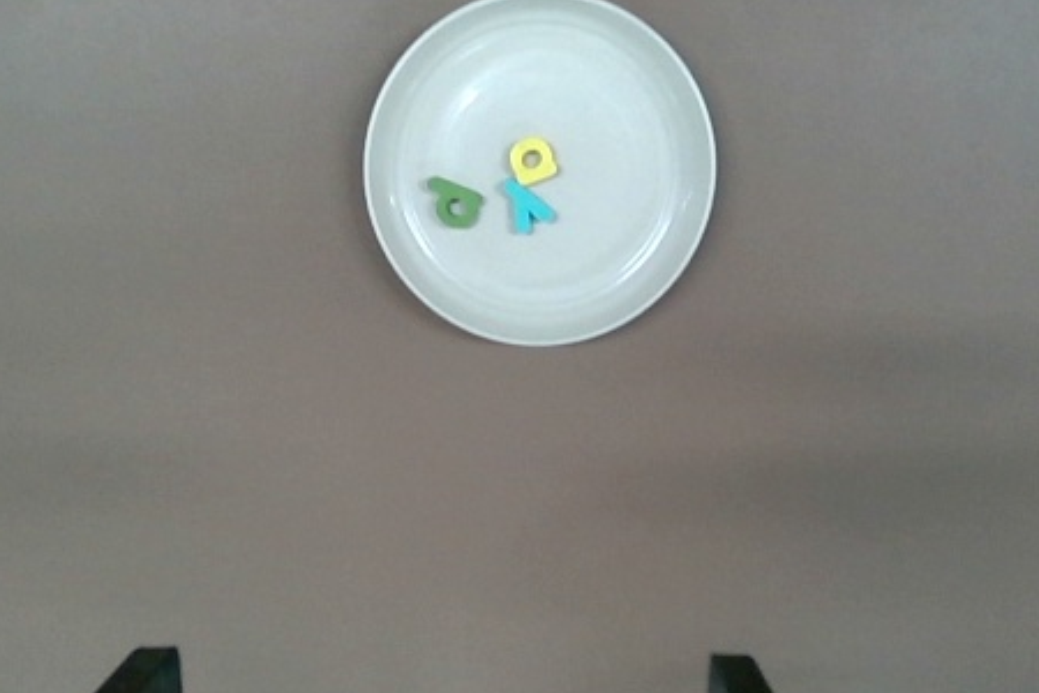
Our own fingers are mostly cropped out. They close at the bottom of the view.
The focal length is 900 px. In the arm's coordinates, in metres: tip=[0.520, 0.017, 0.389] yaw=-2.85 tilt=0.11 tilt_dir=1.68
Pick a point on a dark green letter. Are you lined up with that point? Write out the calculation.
Dark green letter: at (451, 202)
Where the gripper would land: (499, 306)
Error right in the picture ≈ -0.027 m
Error up in the picture ≈ 0.061 m
Picture right, in the arm's axes = (cos(yaw), sin(yaw)) = (cos(-2.85), sin(-2.85)) = (-0.958, -0.287)
Picture up, in the arm's axes = (-sin(yaw), cos(yaw)) = (0.287, -0.958)
Move = error right * picture right + error up * picture up = -0.027 * (-0.958, -0.287) + 0.061 * (0.287, -0.958) = (0.043, -0.051) m
Target = tip + move = (0.520, 0.017) + (0.043, -0.051) = (0.563, -0.034) m
Distance to move = sqrt(0.043^2 + (-0.051)^2) = 0.067 m
Lined up (within 0.02 m)? 0.067 >= 0.02, so no
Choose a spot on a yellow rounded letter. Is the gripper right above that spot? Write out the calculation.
Yellow rounded letter: at (532, 162)
Where the gripper would land: (499, 306)
Error right in the picture ≈ 0.021 m
Error up in the picture ≈ 0.084 m
Picture right, in the arm's axes = (cos(yaw), sin(yaw)) = (cos(-2.85), sin(-2.85)) = (-0.958, -0.287)
Picture up, in the arm's axes = (-sin(yaw), cos(yaw)) = (0.287, -0.958)
Move = error right * picture right + error up * picture up = 0.021 * (-0.958, -0.287) + 0.084 * (0.287, -0.958) = (0.004, -0.086) m
Target = tip + move = (0.520, 0.017) + (0.004, -0.086) = (0.524, -0.069) m
Distance to move = sqrt(0.004^2 + (-0.086)^2) = 0.086 m
Lined up (within 0.02 m)? 0.086 >= 0.02, so no
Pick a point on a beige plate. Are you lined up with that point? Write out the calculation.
Beige plate: at (626, 86)
Where the gripper would land: (499, 306)
Error right in the picture ≈ 0.074 m
Error up in the picture ≈ 0.126 m
Picture right, in the arm's axes = (cos(yaw), sin(yaw)) = (cos(-2.85), sin(-2.85)) = (-0.958, -0.287)
Picture up, in the arm's axes = (-sin(yaw), cos(yaw)) = (0.287, -0.958)
Move = error right * picture right + error up * picture up = 0.074 * (-0.958, -0.287) + 0.126 * (0.287, -0.958) = (-0.035, -0.142) m
Target = tip + move = (0.520, 0.017) + (-0.035, -0.142) = (0.485, -0.125) m
Distance to move = sqrt((-0.035)^2 + (-0.142)^2) = 0.146 m
Lined up (within 0.02 m)? 0.146 >= 0.02, so no
